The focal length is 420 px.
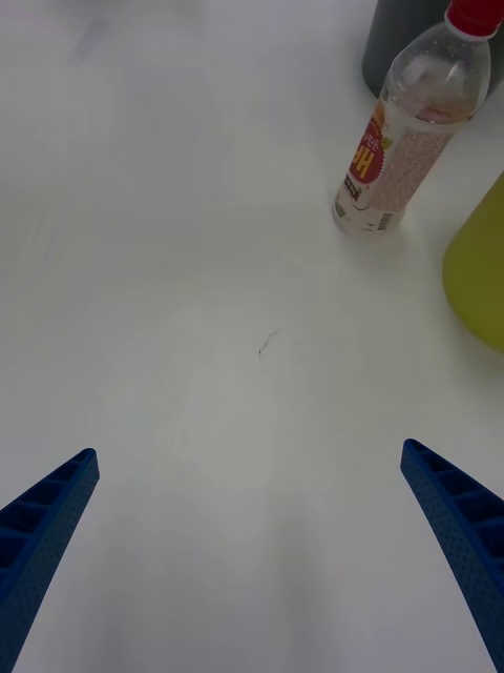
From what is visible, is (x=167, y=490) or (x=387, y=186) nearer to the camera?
(x=167, y=490)

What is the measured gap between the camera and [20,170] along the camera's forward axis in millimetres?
380

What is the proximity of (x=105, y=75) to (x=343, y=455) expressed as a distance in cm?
45.5

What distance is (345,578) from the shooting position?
29.4cm

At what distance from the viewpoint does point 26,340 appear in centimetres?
32.2

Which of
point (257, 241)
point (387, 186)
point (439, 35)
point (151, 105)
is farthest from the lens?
point (151, 105)

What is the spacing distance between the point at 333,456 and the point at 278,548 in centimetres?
7.9

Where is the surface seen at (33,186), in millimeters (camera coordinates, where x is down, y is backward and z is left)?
(-141, -375, 197)

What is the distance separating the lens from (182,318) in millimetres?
348

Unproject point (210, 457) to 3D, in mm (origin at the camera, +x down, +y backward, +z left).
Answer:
(89, -310, 28)

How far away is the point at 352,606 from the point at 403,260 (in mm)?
299

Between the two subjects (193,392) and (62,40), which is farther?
(62,40)

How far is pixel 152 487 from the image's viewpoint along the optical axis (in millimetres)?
297

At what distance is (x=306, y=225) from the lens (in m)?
0.40

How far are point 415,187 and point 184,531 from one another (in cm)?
32.2

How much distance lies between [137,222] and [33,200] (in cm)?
9.5

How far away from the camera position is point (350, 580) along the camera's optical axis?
293 millimetres

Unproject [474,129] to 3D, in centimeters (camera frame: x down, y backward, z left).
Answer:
(-24.7, -48.0, -26.7)

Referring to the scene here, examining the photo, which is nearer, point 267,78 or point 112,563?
point 112,563

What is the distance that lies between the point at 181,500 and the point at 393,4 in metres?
0.49

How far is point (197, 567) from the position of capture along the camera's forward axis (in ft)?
0.93

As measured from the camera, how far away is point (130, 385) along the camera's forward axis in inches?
12.65

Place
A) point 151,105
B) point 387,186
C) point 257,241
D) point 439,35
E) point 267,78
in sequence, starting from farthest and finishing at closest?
point 267,78 → point 151,105 → point 257,241 → point 387,186 → point 439,35
